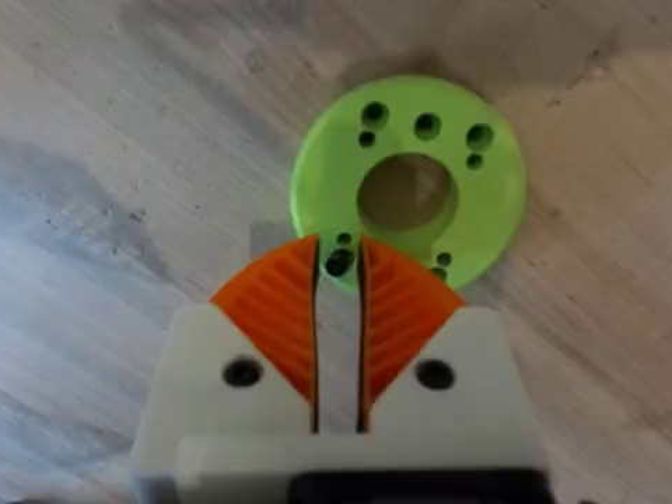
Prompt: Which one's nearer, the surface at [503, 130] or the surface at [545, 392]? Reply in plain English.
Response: The closer one is the surface at [503, 130].

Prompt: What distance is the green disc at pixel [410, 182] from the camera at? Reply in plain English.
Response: Roughly 21.4 centimetres from the viewpoint.

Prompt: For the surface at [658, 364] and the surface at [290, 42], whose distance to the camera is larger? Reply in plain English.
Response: That's the surface at [658, 364].

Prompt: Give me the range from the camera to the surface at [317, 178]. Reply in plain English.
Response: Approximately 19.4 centimetres.

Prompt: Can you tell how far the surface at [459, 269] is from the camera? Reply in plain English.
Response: Roughly 21.0 centimetres from the viewpoint.

